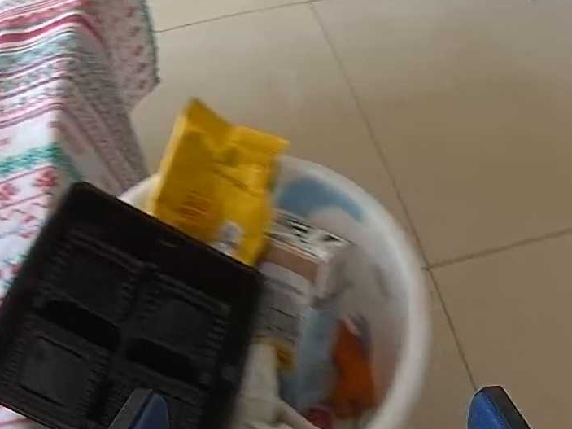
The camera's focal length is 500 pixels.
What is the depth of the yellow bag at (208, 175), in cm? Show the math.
Physical size ≈ 6.1 cm
Edges: (164, 155), (272, 204)
Apparent size = √((272 - 164)² + (204 - 155)²) = 119 px
Distance = focal length · physical size / apparent size = 500 · 6.1 / 119 = 25.6 cm
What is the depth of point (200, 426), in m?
0.212
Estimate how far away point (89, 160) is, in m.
0.318
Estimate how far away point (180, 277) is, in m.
0.245
